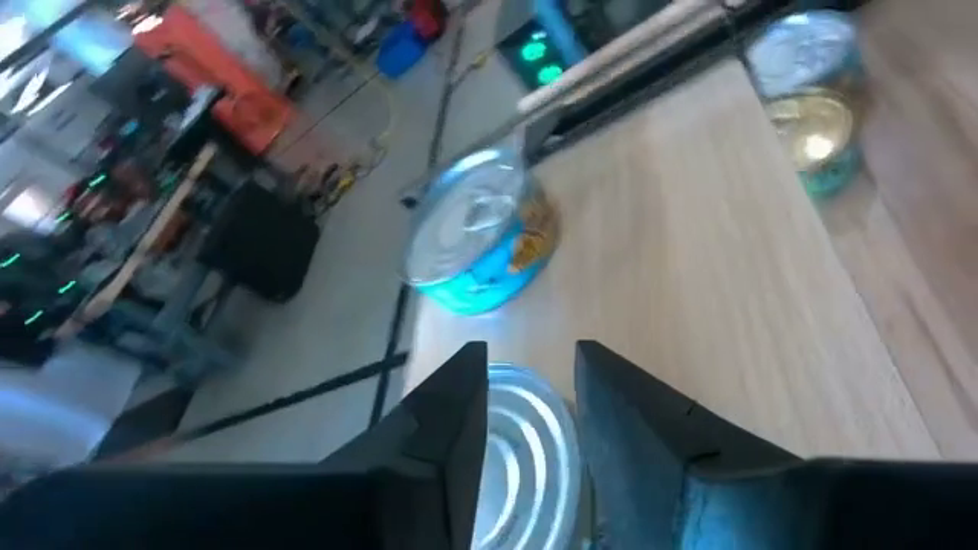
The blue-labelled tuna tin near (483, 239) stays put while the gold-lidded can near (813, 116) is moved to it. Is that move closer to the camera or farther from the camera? closer
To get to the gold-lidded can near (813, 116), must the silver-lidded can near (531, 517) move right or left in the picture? right
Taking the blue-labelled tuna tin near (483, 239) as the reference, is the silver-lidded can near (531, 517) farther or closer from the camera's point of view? closer
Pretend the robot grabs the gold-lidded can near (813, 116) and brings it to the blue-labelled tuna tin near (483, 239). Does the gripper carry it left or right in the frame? left
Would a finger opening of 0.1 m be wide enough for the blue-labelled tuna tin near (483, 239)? Yep
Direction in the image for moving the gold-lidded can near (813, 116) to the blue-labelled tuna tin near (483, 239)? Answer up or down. down
